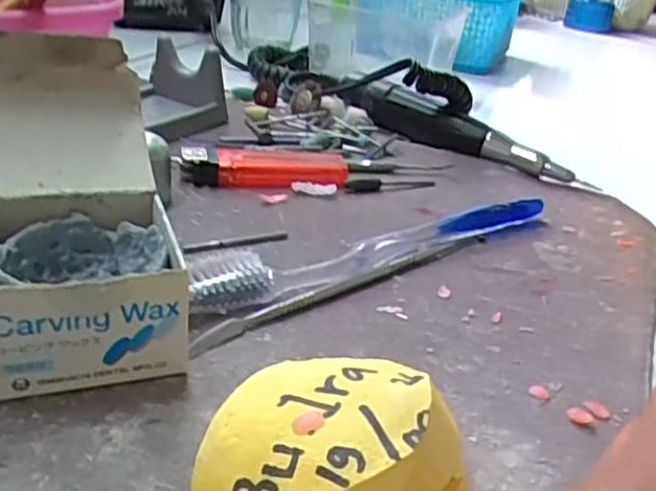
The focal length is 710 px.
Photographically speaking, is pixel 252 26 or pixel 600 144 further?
pixel 600 144

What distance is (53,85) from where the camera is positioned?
246mm

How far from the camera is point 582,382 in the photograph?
0.229m

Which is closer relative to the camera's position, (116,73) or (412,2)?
(116,73)

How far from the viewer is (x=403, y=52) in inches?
19.81

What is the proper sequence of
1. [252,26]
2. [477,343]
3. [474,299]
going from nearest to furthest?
[477,343]
[474,299]
[252,26]

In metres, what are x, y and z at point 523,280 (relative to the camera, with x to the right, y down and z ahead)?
(0.079, 0.014, 0.286)

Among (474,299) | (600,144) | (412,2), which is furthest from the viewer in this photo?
(600,144)

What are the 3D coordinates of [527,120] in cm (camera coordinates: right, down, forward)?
(26.1, -16.2, 92.8)

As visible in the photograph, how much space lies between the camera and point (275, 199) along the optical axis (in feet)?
1.074

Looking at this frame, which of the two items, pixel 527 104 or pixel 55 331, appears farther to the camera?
pixel 527 104

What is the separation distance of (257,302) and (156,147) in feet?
0.317

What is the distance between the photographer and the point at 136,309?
19.2 cm

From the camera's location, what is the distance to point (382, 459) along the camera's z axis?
0.142 metres

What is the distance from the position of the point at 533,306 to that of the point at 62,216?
170 millimetres

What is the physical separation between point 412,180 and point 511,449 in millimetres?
194

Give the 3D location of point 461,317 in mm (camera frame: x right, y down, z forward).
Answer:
(48, 26, 255)

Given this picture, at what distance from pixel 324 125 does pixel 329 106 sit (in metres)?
0.012

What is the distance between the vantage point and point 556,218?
34.7 centimetres

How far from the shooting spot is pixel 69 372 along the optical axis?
195 mm

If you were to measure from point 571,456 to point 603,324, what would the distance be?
0.266ft

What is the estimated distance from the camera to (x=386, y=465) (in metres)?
0.141

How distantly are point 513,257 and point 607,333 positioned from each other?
5.7cm
